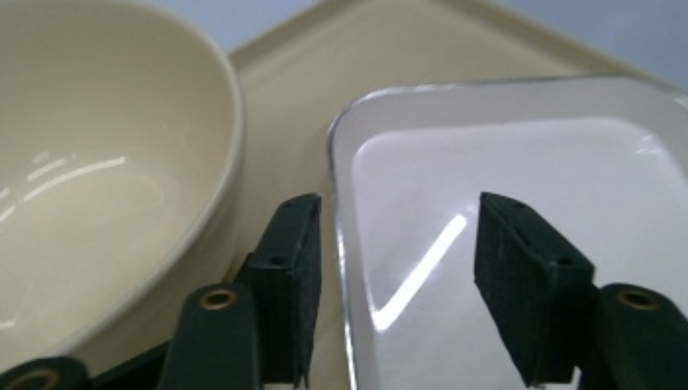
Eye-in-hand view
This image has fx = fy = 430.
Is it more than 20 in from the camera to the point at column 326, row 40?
No.
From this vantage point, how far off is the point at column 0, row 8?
5.1 in.
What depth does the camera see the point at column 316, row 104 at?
I'd say 7.9 in.
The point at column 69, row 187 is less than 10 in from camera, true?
Yes.
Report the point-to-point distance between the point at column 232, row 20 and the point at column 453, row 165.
approx 6.0 in
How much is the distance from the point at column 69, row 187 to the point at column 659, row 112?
About 9.9 in.
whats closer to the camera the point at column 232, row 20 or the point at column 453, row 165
It looks like the point at column 453, row 165 is nearer.
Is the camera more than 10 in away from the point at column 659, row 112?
No.
